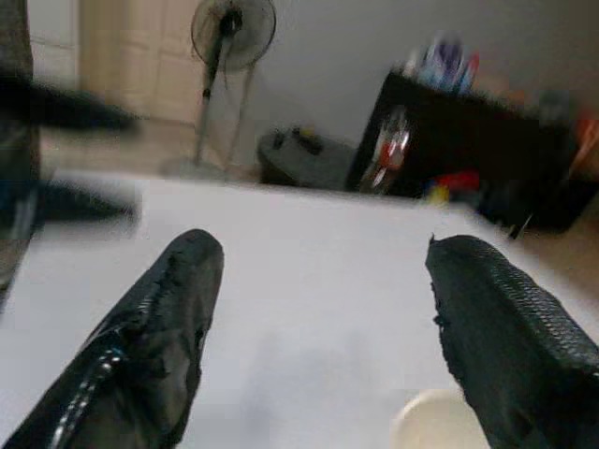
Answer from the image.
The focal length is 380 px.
What's the range from the camera to point <538, 322>?
(A) 62mm
(B) 34mm
(C) 19mm
(D) 11mm
A

Camera-wise, point <502, 256> or point <23, 296>, which is closer?
(A) point <23, 296>
(B) point <502, 256>
B

How do point <161, 296> and point <361, 389> compare, which is closer to the camera?
(A) point <161, 296>
(B) point <361, 389>
A

Compute the depth of point <460, 250> in camera coordinates.
(A) 83mm
(B) 45mm
(C) 286mm
(D) 154mm
A

Where along the depth axis is point <261, 382>, counting from the camera?
(A) 273mm
(B) 128mm
A

How far from point <538, 322> is point <460, 250>?
(A) 8mm
(B) 13mm
(C) 23mm
C

